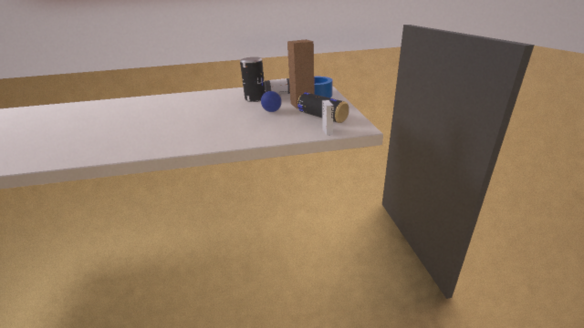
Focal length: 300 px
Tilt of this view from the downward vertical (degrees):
61°
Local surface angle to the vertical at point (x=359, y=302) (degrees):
90°
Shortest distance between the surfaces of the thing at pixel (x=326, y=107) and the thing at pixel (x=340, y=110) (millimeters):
22 mm
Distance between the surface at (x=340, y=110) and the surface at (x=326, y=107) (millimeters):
77 mm
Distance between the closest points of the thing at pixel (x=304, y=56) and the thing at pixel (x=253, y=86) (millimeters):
95 mm
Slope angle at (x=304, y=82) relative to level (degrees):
90°
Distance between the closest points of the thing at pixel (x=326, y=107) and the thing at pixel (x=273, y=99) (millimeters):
161 mm
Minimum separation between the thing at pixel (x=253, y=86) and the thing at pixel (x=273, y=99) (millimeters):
74 mm
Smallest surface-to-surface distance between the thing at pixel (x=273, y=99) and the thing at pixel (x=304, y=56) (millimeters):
40 mm
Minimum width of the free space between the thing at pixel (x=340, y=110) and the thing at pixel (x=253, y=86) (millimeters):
165 mm
